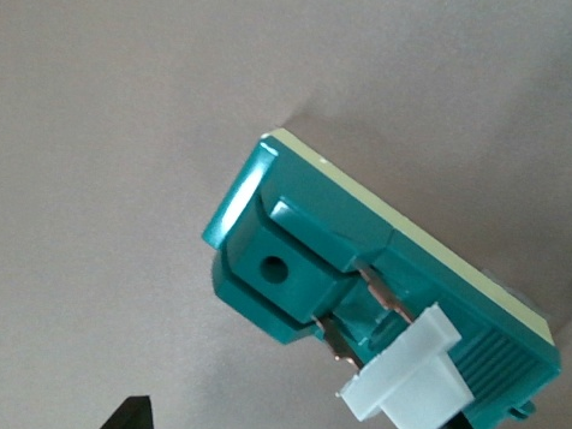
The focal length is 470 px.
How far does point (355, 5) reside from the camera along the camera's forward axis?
15.1cm

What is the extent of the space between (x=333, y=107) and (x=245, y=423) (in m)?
0.150

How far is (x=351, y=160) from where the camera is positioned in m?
0.165

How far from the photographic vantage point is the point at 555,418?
0.168 m

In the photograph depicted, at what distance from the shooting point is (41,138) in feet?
0.669

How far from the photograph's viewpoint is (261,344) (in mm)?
199

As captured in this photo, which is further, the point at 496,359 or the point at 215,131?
the point at 215,131

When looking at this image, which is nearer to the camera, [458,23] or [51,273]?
[458,23]

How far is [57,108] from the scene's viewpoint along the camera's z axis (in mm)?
197

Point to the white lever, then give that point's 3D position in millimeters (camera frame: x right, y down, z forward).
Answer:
(407,385), at (34, 48, 125)

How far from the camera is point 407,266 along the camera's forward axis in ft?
0.447

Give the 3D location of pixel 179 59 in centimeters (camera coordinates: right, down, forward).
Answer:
(-3.8, -5.6, 17.5)

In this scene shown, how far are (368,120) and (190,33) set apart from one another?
71mm

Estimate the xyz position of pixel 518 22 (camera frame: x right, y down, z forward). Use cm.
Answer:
(7.0, -5.8, 13.7)

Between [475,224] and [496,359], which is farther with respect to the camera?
[475,224]

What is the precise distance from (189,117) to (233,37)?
0.111ft

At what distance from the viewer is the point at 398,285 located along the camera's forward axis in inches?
5.44

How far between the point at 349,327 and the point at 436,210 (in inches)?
2.06
